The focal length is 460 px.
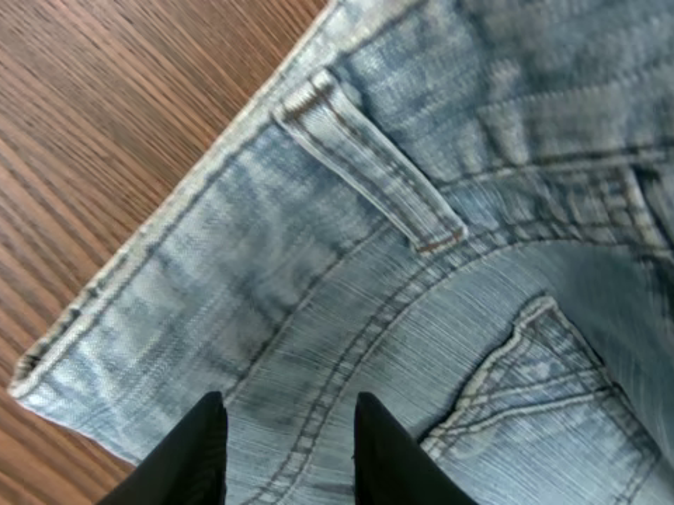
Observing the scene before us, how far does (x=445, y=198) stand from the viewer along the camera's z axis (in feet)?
0.512

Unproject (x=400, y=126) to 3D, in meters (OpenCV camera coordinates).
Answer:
(0.020, -0.039, 0.146)

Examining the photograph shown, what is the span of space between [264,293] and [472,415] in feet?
0.324

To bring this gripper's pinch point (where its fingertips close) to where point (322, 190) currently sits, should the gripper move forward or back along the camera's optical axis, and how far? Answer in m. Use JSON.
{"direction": "forward", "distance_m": 0.049}

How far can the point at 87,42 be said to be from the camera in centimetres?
11.9

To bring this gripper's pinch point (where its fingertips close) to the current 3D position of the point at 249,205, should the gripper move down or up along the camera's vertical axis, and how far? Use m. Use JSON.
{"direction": "up", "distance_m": 0.049}

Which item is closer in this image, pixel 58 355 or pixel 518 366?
pixel 58 355

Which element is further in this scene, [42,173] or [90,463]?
[90,463]

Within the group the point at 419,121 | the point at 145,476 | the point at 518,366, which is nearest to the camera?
the point at 145,476

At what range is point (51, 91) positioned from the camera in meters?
0.119

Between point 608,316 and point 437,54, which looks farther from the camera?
point 608,316

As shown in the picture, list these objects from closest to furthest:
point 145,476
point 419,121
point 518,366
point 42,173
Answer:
1. point 145,476
2. point 42,173
3. point 419,121
4. point 518,366

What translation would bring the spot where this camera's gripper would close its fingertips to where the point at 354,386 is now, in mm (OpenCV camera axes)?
(16, 14, 71)

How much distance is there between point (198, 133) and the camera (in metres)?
0.134

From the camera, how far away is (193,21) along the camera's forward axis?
12.6 centimetres

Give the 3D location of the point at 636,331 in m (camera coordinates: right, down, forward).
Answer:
(0.115, 0.031, 0.185)

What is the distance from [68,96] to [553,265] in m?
0.172

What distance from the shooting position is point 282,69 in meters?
0.134

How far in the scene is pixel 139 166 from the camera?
0.132 metres

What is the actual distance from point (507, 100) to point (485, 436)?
0.422ft

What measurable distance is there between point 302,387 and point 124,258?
74 mm

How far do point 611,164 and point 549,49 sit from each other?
0.044 m

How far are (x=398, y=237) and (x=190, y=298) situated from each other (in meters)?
0.071

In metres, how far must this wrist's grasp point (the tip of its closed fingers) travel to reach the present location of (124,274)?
0.074

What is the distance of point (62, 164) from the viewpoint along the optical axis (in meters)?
0.125

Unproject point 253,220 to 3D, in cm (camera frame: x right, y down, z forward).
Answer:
(-2.6, -1.0, 14.1)

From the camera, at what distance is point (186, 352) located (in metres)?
0.143
